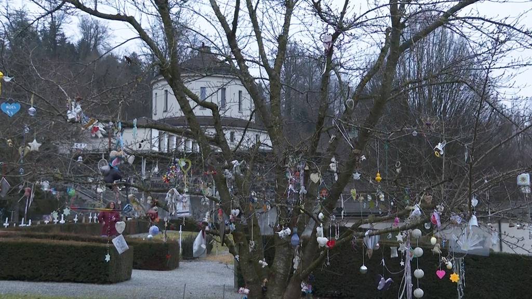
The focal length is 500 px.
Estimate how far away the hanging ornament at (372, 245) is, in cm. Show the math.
Edge pixels: (370, 230), (370, 257)
Physical size ≈ 33.9 cm
Size in pixels = 257 - 230 = 27 px
Depth = focal length · physical size / size in pixels = 500 · 33.9 / 27 = 627.8 cm
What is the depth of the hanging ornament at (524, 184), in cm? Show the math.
Edge pixels: (523, 172), (524, 193)
Physical size ≈ 24.2 cm
Size in pixels = √((524 - 523)² + (193 - 172)²) = 21 px
Depth = focal length · physical size / size in pixels = 500 · 24.2 / 21 = 576.2 cm
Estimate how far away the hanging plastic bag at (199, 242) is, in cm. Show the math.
Edge pixels: (200, 230), (200, 257)
Physical size ≈ 35.1 cm
Size in pixels = 257 - 230 = 27 px
Depth = focal length · physical size / size in pixels = 500 · 35.1 / 27 = 650.0 cm
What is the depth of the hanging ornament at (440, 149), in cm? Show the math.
Edge pixels: (443, 140), (439, 157)
Physical size ≈ 19.2 cm
Size in pixels = √((443 - 439)² + (157 - 140)²) = 17 px
Depth = focal length · physical size / size in pixels = 500 · 19.2 / 17 = 564.7 cm
